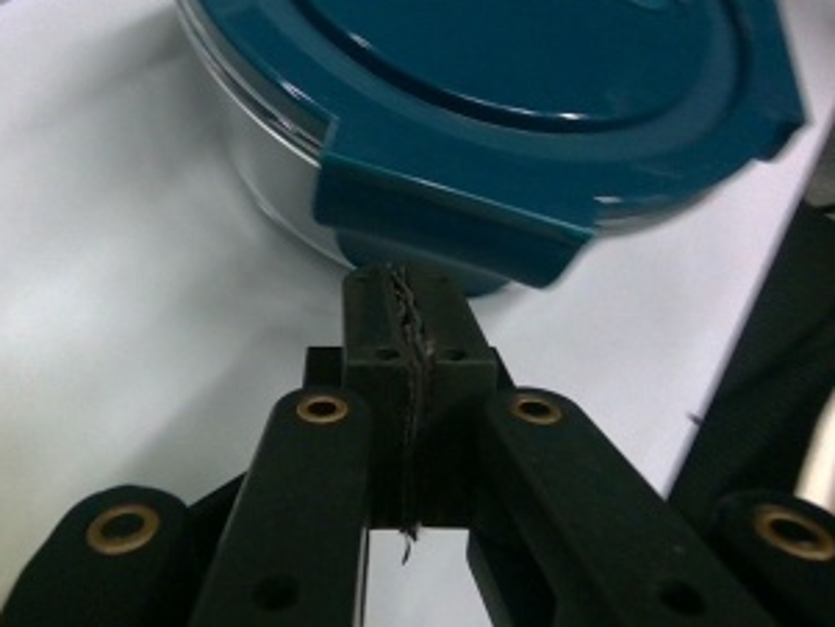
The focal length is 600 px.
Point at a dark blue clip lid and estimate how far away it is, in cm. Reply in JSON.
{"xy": [500, 87], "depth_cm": 11.7}
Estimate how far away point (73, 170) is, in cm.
17.1
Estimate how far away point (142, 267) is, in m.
0.16
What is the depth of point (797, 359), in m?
0.22
